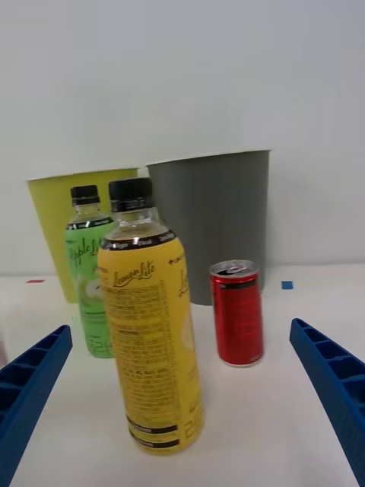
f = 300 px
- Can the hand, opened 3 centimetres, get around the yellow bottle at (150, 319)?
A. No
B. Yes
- A.
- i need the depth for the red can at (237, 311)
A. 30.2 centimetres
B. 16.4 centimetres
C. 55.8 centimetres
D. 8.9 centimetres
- A.
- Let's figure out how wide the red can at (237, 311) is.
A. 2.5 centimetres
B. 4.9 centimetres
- B.
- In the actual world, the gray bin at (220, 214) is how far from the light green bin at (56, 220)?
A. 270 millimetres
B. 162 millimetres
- A.
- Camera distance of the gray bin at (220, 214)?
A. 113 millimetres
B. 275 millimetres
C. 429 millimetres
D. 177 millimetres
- C.
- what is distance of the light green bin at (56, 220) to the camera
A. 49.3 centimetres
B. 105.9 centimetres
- A.
